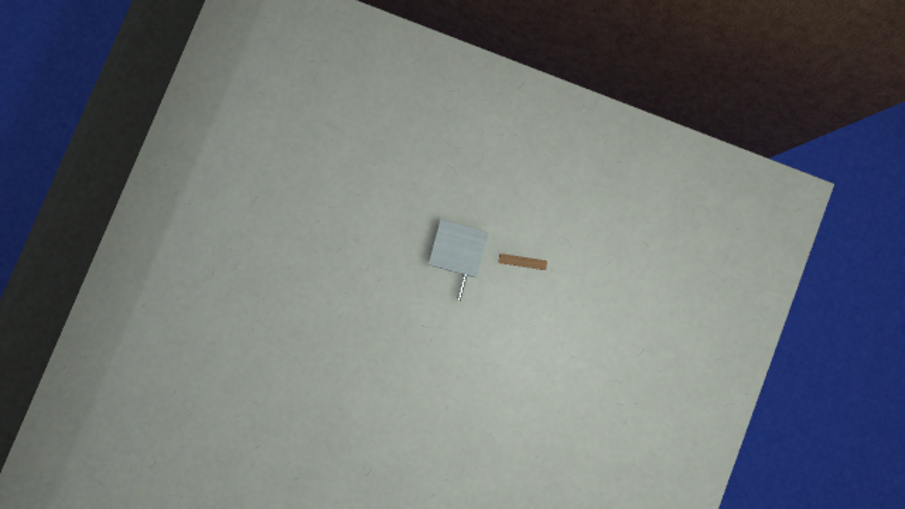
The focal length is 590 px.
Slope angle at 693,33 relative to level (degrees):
90°
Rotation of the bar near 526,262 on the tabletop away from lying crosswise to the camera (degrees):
9°
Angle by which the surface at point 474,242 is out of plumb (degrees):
90°
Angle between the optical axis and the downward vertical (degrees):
4°
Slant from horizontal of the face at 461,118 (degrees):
0°
